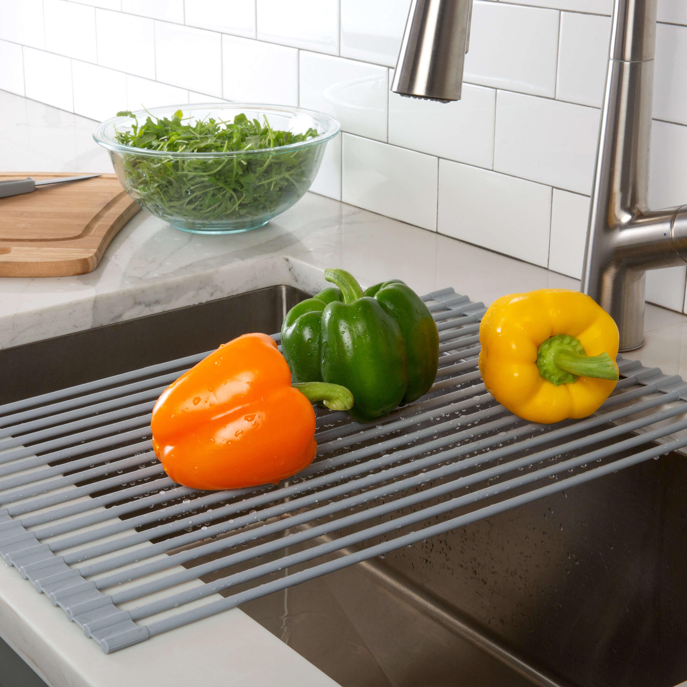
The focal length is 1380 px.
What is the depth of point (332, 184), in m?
1.365
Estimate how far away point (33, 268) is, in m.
1.135
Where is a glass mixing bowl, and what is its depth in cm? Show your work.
Pixel: (220, 173)
Opposite edges: (117, 177), (321, 159)
Apparent size = √((321 - 117)² + (177 - 159)²) = 205 px
Physical size ≈ 17.7 cm
Distance from the camera = focal length · physical size / apparent size = 1380 · 17.7 / 205 = 119.2 cm
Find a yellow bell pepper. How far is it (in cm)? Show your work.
Pixel: (548, 354)
Opposite edges: (479, 331), (617, 376)
Apparent size = √((617 - 479)² + (376 - 331)²) = 145 px
Physical size ≈ 9.3 cm
Distance from the camera = focal length · physical size / apparent size = 1380 · 9.3 / 145 = 88.5 cm
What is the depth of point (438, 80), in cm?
84.8
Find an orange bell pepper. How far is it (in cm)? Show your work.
Pixel: (240, 418)
Opposite edges: (153, 446), (344, 387)
Apparent size = √((344 - 153)² + (446 - 387)²) = 200 px
Physical size ≈ 12.0 cm
Distance from the camera = focal length · physical size / apparent size = 1380 · 12.0 / 200 = 82.8 cm
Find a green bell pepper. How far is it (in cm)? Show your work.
Pixel: (364, 343)
Opposite edges: (286, 317), (437, 367)
Apparent size = √((437 - 286)² + (367 - 317)²) = 159 px
Physical size ≈ 10.2 cm
Distance from the camera = focal length · physical size / apparent size = 1380 · 10.2 / 159 = 88.5 cm
